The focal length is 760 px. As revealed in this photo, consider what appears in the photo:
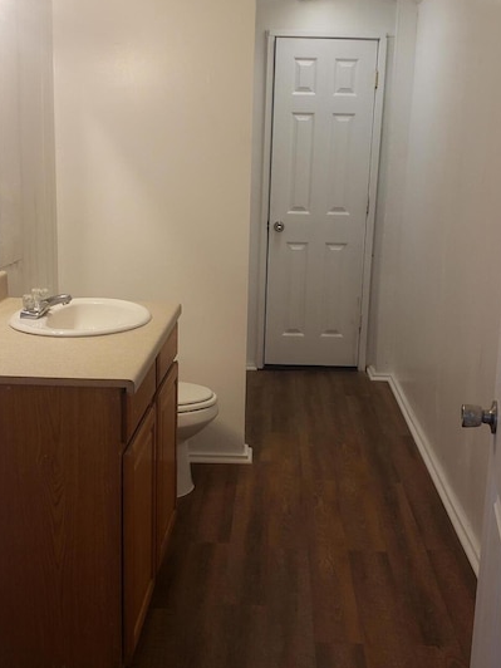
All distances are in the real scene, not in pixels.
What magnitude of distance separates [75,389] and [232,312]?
158 centimetres

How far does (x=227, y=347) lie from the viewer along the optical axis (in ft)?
10.9

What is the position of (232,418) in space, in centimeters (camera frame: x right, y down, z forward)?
(-8, 38, 343)

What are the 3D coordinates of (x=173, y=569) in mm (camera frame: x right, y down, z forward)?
(-257, 786, 2580)

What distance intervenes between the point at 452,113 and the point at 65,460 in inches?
91.7

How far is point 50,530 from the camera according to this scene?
184 centimetres

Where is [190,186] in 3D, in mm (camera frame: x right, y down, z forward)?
(-253, -620, 3154)

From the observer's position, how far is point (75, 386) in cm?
176

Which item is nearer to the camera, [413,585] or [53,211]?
[413,585]

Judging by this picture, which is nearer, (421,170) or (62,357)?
(62,357)

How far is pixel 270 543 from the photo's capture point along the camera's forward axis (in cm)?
277

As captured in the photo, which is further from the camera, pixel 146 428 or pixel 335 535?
pixel 335 535

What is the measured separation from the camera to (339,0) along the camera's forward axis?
4297 millimetres

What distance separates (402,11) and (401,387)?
212 centimetres

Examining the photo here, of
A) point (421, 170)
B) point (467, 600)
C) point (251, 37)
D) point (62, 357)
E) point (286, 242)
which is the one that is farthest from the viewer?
point (286, 242)

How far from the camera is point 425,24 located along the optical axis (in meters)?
3.97

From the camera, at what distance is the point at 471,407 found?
1.34 meters

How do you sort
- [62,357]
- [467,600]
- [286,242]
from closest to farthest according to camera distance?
[62,357], [467,600], [286,242]

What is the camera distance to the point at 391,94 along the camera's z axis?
4384 millimetres

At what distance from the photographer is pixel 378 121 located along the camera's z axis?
4448 millimetres

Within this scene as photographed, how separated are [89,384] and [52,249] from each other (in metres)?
1.48

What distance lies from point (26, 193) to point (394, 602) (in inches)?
74.6

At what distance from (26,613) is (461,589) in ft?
4.56
